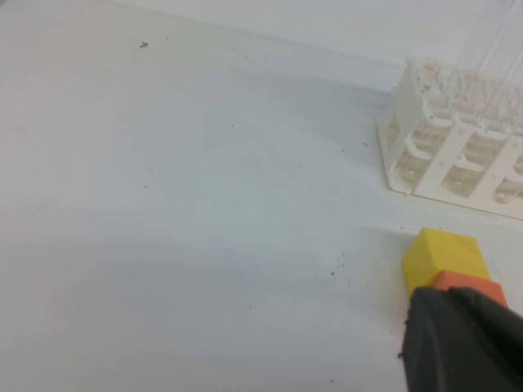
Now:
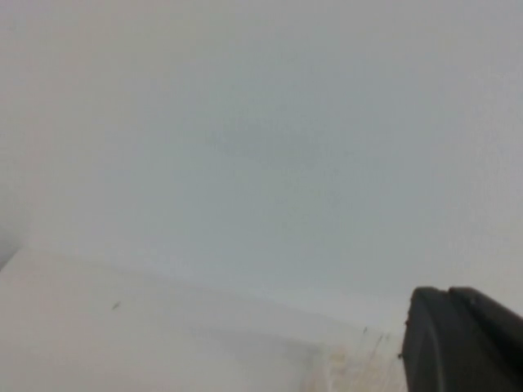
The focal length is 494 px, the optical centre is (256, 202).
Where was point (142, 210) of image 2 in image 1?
out of view
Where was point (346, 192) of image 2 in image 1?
out of view
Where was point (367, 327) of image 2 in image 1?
[436, 54]
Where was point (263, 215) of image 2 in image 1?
out of view
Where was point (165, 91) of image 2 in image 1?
out of view
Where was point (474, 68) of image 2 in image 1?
out of view
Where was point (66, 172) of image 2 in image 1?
out of view
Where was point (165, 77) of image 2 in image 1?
out of view
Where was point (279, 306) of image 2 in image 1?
[327, 41]
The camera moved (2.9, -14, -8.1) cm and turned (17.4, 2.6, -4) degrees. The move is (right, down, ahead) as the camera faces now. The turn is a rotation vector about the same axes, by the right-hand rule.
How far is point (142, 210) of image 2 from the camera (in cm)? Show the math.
Same point in image 1: out of view, so can't triangulate
Estimated depth ≈ 60.4 cm
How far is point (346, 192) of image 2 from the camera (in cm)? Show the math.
Same point in image 1: out of view, so can't triangulate
Estimated depth ≈ 56.1 cm
